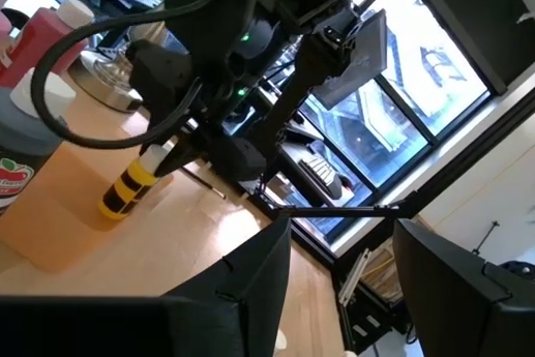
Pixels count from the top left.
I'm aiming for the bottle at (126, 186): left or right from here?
left
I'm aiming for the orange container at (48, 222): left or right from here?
left
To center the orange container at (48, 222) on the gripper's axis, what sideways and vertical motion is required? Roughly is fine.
left by 28 cm / down by 11 cm
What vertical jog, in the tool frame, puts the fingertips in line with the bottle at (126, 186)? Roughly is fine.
down by 8 cm
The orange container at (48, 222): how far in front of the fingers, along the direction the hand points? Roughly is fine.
20 cm
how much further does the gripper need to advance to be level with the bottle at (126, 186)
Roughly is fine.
25 cm
